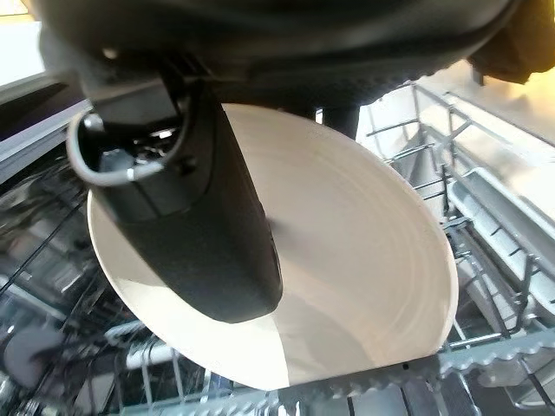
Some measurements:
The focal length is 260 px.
- how far point <108, 127> from point <418, 335>
Report lengths in millimeters. Tell me briefly.
- About 162 mm, straight-line.
- Straight-line distance, point <151, 314> to point <383, 344> (millimeters)? Tell me briefly.
- Somewhere around 161 mm.
- What is the Euclidean distance between point <404, 334> and point <180, 254> (millimeters)? Tell me briefly.
- Around 134 mm.
- Work out how far point <404, 334> is from the camera's viewpoint. Report lengths in millimeters. Answer in a sentence.
- It's about 145 mm away.
- In terms of depth, which comes first from the camera: point <151, 314> or point <180, 254>? Tell me briefly.
- Point <180, 254>.
